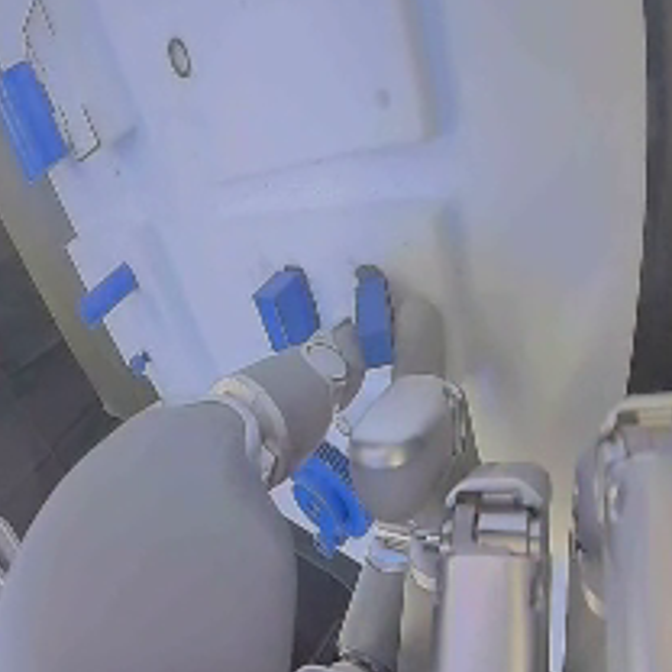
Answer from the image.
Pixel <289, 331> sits 6.2 in from the camera.
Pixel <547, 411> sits 5.0 in from the camera.
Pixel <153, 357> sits 12.0 in from the camera.
